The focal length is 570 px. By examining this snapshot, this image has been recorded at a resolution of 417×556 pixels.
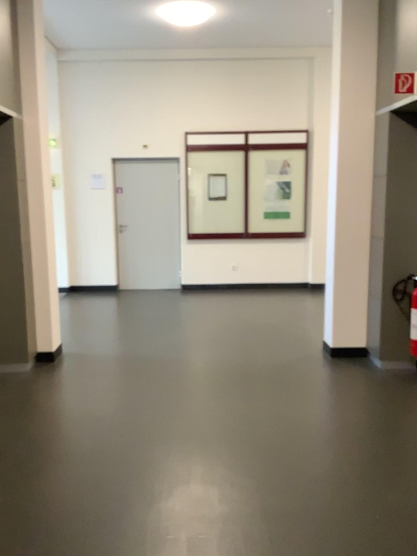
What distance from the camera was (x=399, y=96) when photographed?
412 centimetres

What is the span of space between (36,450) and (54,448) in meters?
0.10

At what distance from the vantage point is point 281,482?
2902 mm

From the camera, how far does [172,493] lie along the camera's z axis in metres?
2.79

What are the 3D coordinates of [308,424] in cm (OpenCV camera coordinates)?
(63, 93, 365)

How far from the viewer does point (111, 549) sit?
2.35 meters

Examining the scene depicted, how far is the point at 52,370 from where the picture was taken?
4.74 metres

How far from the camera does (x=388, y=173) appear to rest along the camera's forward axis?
4.59 metres

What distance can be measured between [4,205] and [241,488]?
2975 mm

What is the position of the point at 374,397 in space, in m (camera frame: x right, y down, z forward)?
(1.19, 0.86, 4.13)

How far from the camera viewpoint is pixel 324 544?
2.40 metres

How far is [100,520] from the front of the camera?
256cm

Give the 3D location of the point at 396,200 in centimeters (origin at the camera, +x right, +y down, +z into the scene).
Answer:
(150, -62, 462)

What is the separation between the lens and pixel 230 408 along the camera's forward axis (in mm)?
3922

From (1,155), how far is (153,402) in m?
2.31
